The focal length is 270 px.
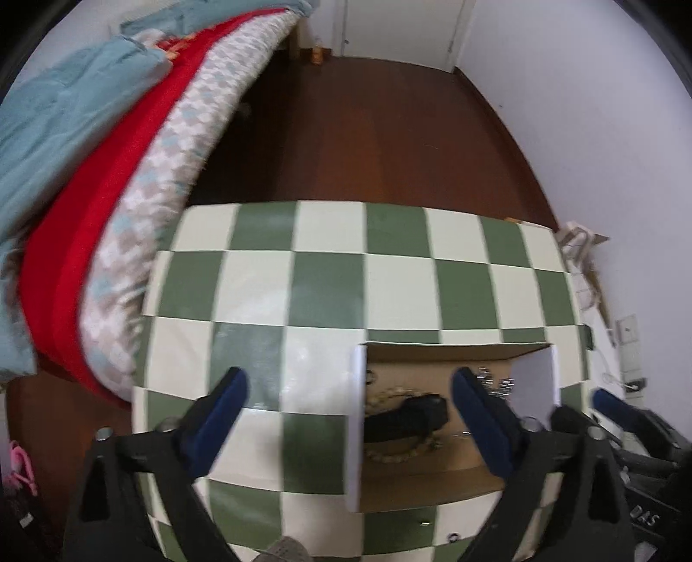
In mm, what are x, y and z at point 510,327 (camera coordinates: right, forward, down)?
(182, 257, 38)

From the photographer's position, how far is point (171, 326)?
9.02 inches

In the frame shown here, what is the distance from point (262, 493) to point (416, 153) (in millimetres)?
1145

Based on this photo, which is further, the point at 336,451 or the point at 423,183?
the point at 423,183

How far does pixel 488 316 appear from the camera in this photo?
25.9cm

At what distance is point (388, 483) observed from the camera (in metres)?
0.185

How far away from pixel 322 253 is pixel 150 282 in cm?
20.4

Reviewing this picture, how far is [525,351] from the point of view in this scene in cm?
20.3

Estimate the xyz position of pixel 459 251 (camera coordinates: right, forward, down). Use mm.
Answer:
(128, 284, -48)

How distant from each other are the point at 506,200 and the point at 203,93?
1.117 meters

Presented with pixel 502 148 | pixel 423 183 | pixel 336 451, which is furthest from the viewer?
pixel 502 148

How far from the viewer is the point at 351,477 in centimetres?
13.8

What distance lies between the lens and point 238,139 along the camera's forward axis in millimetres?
927

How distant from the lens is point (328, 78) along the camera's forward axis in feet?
3.905

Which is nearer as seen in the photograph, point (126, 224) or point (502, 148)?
point (126, 224)

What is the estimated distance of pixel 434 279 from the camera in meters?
0.269

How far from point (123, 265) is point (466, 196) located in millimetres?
1041
